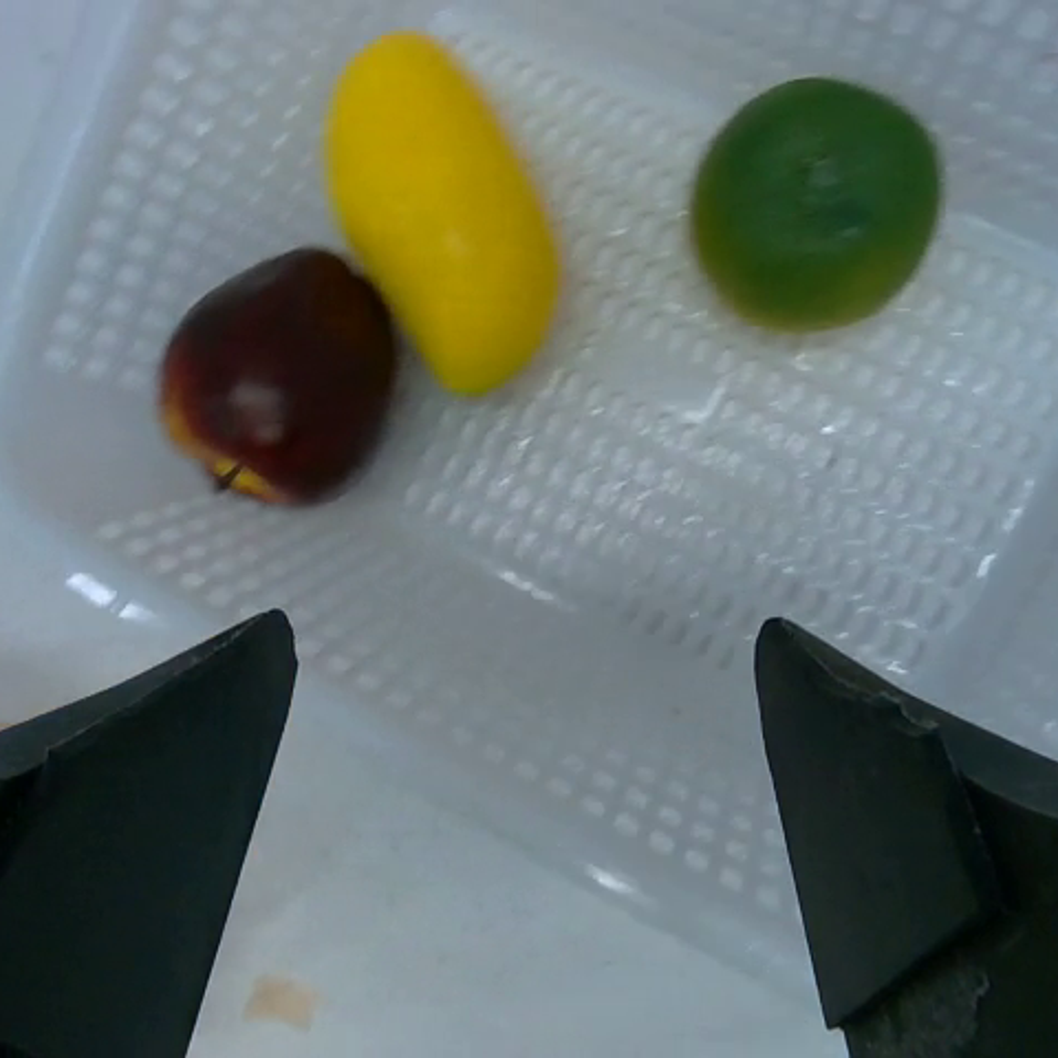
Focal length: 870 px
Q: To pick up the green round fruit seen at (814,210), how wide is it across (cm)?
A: 7.1 cm
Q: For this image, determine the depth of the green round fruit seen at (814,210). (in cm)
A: 24.4 cm
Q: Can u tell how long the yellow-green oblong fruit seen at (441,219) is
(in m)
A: 0.108 m
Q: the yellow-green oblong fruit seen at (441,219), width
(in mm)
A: 62 mm
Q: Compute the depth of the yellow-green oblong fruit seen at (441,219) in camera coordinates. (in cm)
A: 26.5 cm
